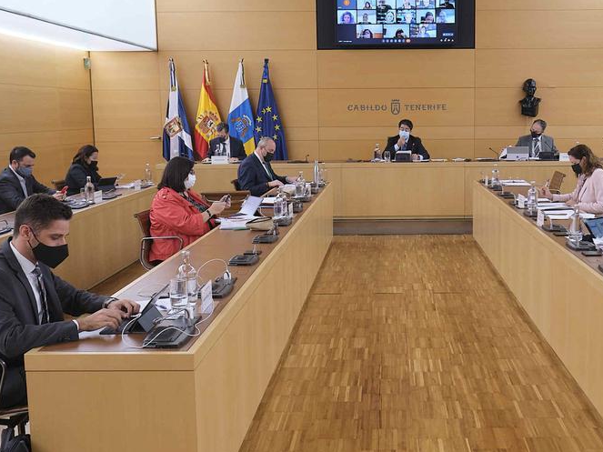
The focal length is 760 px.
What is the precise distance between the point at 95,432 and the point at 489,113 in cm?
978

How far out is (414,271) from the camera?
795 cm

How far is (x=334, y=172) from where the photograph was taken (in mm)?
10282

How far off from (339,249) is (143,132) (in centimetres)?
453

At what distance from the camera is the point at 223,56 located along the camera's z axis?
11929 millimetres

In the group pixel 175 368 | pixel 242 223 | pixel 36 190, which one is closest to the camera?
pixel 175 368

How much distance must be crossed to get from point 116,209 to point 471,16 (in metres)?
6.15

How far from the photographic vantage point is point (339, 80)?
38.5 ft

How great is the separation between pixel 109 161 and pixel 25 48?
99.3 inches

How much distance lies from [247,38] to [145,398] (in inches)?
380

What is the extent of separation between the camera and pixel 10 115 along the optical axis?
10.1 meters

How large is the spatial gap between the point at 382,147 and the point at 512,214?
5516mm

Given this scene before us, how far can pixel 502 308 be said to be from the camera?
20.7 feet

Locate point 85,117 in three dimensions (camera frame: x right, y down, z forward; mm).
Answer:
(-3284, -1662, 12297)

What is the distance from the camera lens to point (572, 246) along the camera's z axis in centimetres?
449

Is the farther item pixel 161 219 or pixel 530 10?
pixel 530 10

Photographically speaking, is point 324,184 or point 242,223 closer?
point 242,223

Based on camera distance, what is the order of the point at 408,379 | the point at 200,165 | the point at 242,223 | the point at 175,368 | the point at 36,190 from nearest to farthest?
the point at 175,368, the point at 408,379, the point at 242,223, the point at 36,190, the point at 200,165

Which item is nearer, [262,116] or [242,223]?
[242,223]

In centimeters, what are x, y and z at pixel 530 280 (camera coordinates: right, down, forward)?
(175, 42, 565)

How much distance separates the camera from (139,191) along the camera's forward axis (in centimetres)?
897

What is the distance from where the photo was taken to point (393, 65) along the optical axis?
11.6m

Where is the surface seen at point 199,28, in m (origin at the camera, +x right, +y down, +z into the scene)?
(-1.52, -2.99, 11.91)
